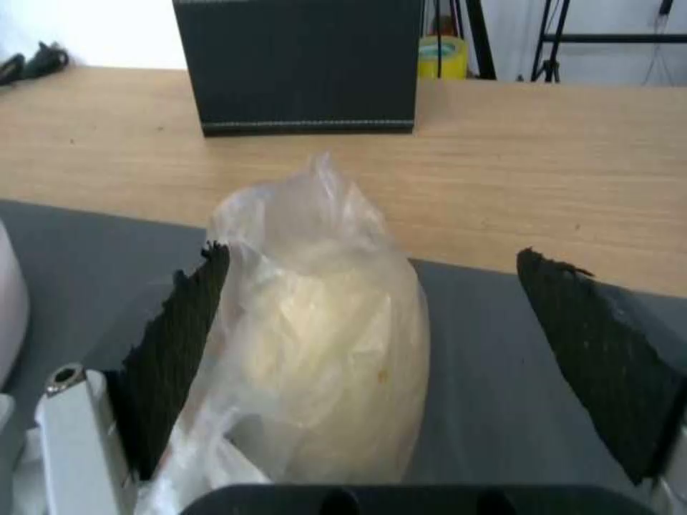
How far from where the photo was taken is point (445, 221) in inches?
9.68

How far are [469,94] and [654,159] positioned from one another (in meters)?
0.17

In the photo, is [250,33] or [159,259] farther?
[250,33]

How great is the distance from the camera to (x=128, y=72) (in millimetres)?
484

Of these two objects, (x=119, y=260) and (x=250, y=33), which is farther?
(x=250, y=33)

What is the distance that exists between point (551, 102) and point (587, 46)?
2335 millimetres

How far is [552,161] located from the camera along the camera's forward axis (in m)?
0.29

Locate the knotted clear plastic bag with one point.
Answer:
(323, 336)

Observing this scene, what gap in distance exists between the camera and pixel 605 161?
11.16 inches

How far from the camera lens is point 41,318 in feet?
0.68

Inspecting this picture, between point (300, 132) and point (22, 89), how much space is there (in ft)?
1.35

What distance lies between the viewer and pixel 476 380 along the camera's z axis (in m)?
0.17

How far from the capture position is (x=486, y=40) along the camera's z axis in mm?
1685

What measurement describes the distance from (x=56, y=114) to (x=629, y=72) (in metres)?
2.81

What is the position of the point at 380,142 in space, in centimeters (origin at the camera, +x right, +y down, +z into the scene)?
(3.5, -7.8, 31.5)

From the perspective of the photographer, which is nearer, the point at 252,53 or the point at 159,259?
the point at 159,259

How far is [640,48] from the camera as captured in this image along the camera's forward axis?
2.05 meters

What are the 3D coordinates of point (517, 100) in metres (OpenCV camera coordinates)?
(0.183, -0.123, 0.361)
